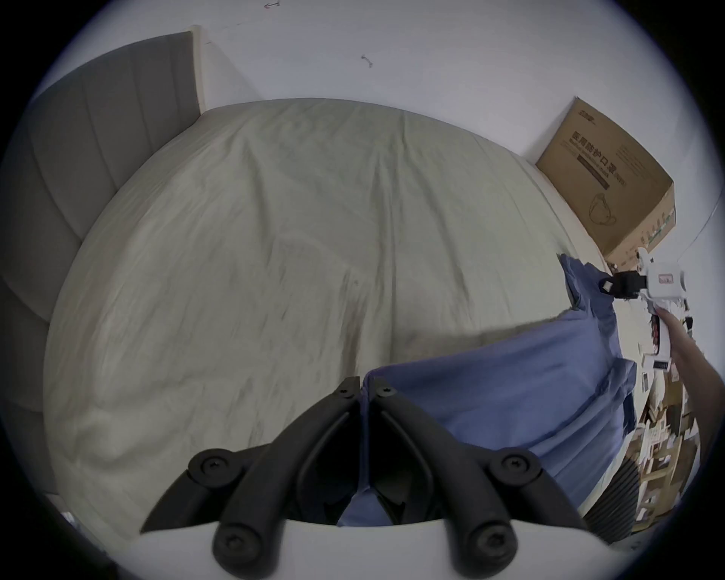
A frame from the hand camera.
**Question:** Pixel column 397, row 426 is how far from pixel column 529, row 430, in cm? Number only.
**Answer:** 22.0

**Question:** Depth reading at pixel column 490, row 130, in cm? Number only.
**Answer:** 64.4

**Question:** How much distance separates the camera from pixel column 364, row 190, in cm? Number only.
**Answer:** 27.2

